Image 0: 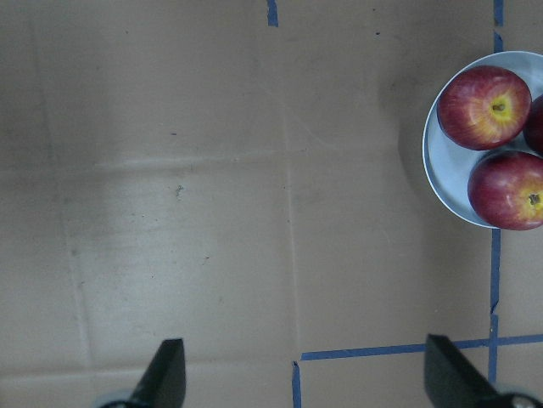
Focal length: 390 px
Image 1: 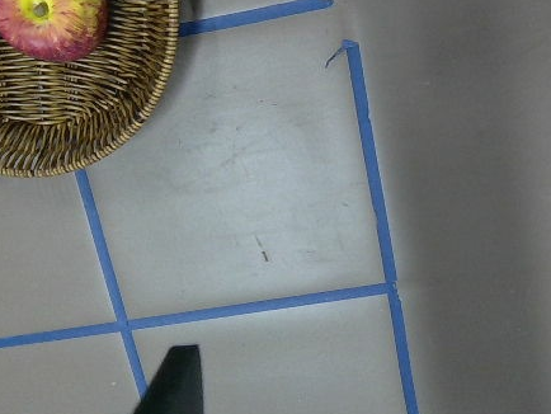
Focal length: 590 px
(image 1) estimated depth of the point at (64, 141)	46.7 cm.
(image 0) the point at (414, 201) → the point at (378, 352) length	18.5 cm.
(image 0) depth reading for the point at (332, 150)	43.1 cm.
